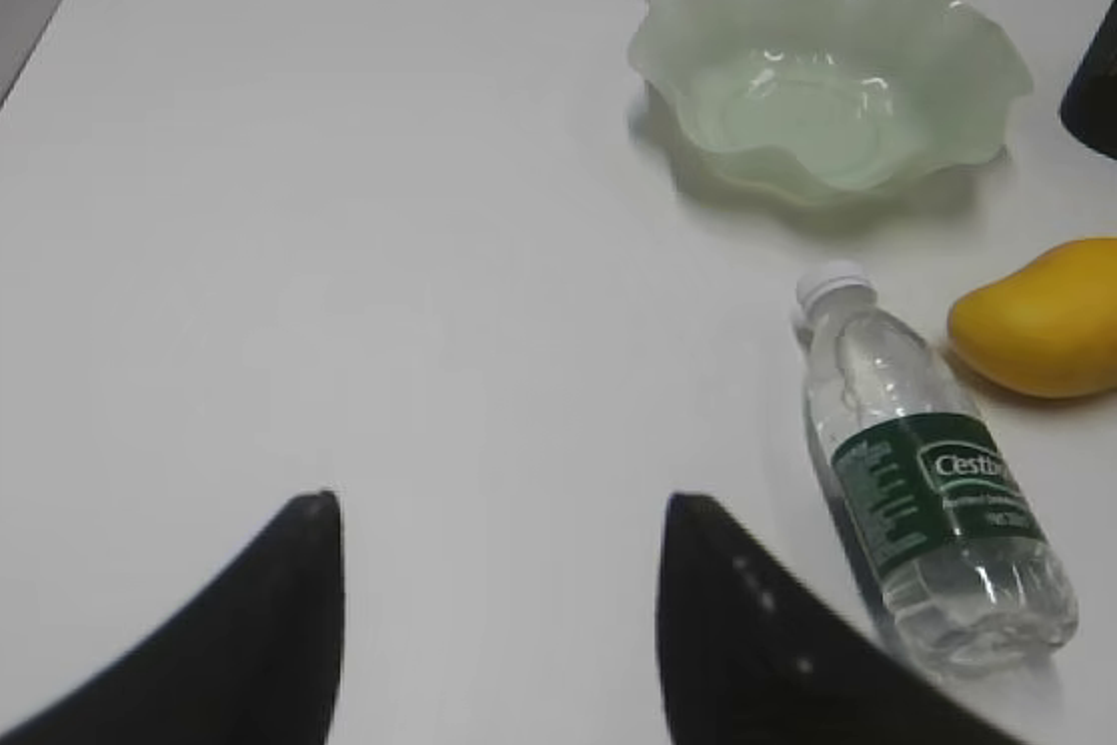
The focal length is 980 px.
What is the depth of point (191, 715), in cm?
7.3
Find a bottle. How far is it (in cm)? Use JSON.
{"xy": [977, 591], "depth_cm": 33.1}
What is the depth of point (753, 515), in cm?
39.8
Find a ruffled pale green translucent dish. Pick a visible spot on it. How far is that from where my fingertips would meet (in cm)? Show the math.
Where the fingertips would meet: at (498, 592), depth ≈ 12.0 cm
Ruffled pale green translucent dish: at (821, 77), depth ≈ 60.7 cm
Ahead = object depth − fingertip depth = 60.7 − 12.0 = 48.7 cm
Right of the fingertips ≈ 20.9 cm
Down from the fingertips ≈ -17.3 cm
Distance = √(ahead² + right² + down²) = √(48.7² + 20.9² + (-17.3)²) = 55.7 cm
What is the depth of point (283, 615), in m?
0.09
